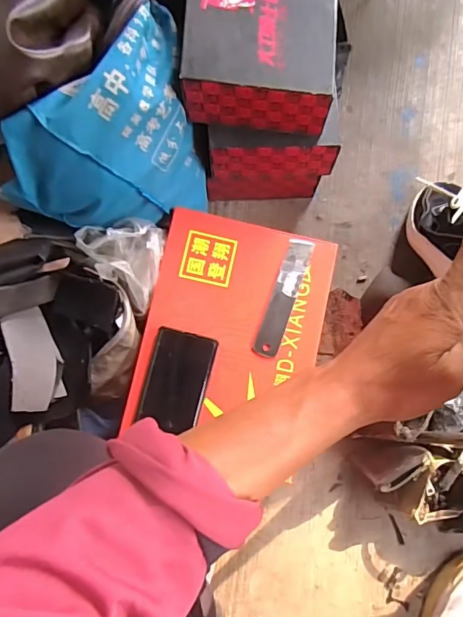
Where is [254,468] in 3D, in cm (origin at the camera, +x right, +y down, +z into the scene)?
(1.4, 9.2, 25.7)

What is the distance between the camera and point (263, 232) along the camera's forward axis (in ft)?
1.971

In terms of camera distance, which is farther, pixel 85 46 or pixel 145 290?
pixel 145 290

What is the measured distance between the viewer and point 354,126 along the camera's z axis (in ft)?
2.458

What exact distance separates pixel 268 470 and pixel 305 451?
25 mm

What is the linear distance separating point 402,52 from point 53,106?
55.7 centimetres

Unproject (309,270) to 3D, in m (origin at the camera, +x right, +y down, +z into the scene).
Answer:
(0.101, -0.046, 0.592)

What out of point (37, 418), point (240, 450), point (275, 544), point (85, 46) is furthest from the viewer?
point (275, 544)

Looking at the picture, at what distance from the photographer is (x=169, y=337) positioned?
56.7cm

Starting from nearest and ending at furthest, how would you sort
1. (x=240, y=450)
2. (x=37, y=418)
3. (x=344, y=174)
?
(x=240, y=450) < (x=37, y=418) < (x=344, y=174)

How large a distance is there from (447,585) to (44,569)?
2.001 ft

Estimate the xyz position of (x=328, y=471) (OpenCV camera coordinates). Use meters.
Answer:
(0.143, 0.239, 0.646)

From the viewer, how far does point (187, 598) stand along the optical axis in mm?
238

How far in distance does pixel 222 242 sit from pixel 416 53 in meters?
0.474

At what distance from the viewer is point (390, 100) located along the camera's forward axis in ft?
2.465

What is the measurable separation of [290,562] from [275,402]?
46.0 cm

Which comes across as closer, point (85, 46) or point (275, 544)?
point (85, 46)

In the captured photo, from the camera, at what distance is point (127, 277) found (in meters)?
0.580

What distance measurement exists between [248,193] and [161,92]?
0.198m

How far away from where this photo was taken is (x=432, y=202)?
657 mm

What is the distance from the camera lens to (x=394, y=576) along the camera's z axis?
0.615 metres

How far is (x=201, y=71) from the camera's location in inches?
20.17

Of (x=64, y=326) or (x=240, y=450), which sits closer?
(x=240, y=450)
